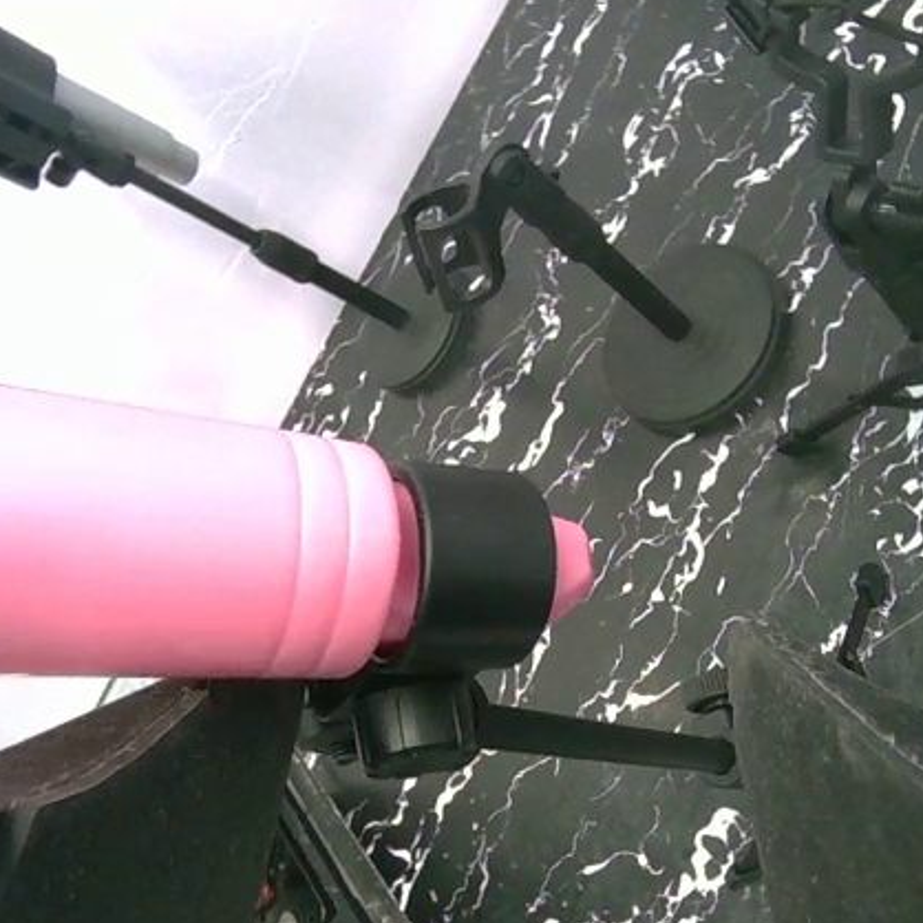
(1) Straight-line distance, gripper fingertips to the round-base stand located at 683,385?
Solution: About 37 cm
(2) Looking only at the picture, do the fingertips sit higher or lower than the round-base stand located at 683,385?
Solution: Lower
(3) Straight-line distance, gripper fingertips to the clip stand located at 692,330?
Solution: About 38 cm
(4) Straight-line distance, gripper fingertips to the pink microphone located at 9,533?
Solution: About 8 cm
